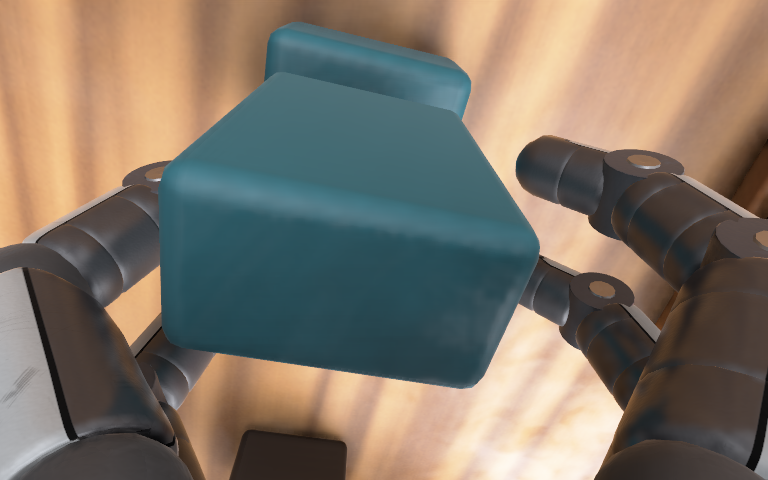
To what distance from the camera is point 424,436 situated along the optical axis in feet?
0.84

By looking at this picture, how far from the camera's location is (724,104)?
0.17 m

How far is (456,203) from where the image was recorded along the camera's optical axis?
5.9 cm

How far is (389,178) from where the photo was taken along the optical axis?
6.2 cm

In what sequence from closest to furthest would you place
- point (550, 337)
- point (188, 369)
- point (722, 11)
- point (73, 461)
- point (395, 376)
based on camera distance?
point (73, 461) → point (395, 376) → point (188, 369) → point (722, 11) → point (550, 337)

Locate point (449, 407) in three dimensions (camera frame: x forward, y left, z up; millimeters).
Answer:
(244, -36, -93)

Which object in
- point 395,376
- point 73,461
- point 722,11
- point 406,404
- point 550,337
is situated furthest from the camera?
point 406,404

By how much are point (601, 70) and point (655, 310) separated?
0.399 feet

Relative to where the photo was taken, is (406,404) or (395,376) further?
(406,404)

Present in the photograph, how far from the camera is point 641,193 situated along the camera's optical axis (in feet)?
0.30

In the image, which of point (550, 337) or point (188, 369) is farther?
point (550, 337)

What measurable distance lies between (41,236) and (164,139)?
0.324 feet

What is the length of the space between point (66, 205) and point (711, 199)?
21.4cm

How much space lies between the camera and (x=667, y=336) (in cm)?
6.0

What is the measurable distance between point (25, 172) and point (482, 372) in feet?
0.63

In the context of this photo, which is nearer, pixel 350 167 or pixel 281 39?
pixel 350 167

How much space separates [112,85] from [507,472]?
28.9cm

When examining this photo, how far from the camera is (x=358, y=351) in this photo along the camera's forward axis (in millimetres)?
64

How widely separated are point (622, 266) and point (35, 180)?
0.25 meters

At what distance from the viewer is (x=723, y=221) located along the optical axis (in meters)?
0.08

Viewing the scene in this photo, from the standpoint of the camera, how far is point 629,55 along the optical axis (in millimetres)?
156

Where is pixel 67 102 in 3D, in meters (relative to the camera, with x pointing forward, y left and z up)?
(0.160, 0.114, 0.050)

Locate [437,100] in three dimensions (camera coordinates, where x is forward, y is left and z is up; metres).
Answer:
(0.128, -0.015, 0.040)
